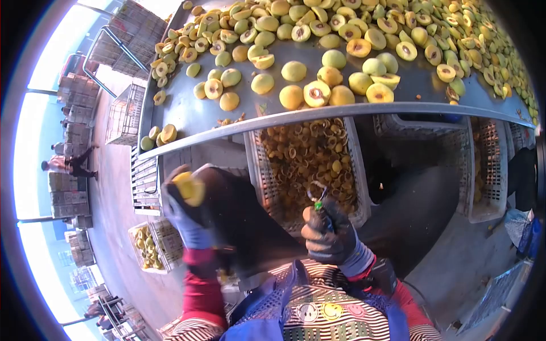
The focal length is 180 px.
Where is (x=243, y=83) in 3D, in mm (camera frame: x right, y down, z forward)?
(-108, -263, 444)

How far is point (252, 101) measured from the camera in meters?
0.432

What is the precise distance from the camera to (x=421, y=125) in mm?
421

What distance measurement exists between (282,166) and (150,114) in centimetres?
64.5

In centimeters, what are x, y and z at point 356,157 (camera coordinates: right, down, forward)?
(22.1, -5.3, 47.7)

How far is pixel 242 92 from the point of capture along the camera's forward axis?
1.462 ft

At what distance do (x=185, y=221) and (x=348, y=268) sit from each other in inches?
11.68

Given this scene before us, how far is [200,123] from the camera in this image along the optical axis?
48.1cm

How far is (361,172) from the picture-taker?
0.463 meters

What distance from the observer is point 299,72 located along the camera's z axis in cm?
37.0

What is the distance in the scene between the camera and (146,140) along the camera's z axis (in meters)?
0.513

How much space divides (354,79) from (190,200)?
0.417 meters

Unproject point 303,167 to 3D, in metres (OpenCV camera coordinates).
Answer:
(0.088, -0.029, 0.669)

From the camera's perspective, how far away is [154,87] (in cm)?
56.4

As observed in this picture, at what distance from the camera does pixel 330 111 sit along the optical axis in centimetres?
31.7

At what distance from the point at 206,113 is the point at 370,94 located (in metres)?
0.450

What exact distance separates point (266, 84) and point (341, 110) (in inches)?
8.10

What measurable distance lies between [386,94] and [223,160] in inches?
32.48
